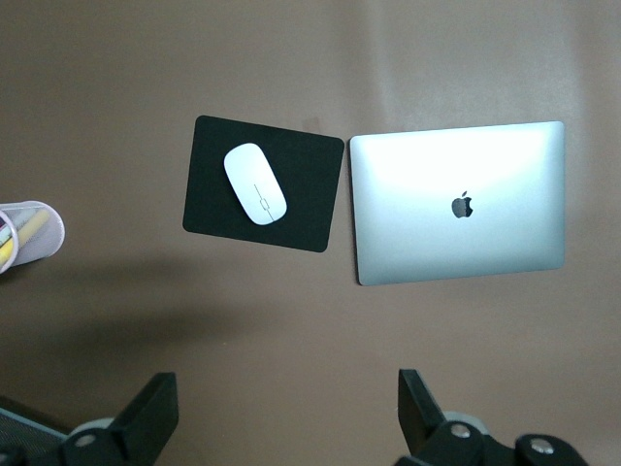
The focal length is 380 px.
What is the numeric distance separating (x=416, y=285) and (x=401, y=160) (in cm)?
18.1

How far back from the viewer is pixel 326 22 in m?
0.497

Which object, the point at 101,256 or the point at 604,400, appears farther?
the point at 604,400

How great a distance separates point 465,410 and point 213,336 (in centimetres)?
40.0

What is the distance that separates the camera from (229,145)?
1.686 ft

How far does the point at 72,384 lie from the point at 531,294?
2.278ft

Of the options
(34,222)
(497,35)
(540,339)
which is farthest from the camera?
(540,339)

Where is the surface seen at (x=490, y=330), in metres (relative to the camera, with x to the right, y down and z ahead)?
(0.265, 0.140, 0.560)

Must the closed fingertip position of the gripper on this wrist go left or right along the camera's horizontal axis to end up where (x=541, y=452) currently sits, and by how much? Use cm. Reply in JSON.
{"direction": "right", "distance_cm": 6.7}

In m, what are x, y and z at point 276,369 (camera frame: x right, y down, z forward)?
(-0.056, 0.197, 0.559)

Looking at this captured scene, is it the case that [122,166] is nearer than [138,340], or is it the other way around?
[122,166]

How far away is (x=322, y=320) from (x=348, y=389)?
116 millimetres

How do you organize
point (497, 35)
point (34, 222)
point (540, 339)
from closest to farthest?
point (34, 222)
point (497, 35)
point (540, 339)

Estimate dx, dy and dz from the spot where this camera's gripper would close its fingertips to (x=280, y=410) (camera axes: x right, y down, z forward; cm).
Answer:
(-3.9, 20.0, 40.3)

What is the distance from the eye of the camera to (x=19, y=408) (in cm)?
55.3

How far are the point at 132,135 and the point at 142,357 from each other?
319mm

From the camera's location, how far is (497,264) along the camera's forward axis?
1.778 ft

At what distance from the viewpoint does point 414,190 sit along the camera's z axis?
20.62 inches

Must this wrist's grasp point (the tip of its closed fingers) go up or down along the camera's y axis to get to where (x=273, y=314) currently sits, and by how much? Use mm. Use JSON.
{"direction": "down", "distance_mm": 49}

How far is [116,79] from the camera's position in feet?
1.635

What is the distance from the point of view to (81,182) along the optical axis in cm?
51.4

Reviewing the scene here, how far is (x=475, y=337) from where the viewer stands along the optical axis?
0.561 meters

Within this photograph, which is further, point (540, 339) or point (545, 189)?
point (540, 339)

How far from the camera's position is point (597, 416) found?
58.4 cm

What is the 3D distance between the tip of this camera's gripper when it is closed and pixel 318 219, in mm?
377

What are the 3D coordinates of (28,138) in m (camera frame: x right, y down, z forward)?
(-0.386, -0.134, 0.505)

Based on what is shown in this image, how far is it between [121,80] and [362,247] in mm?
397
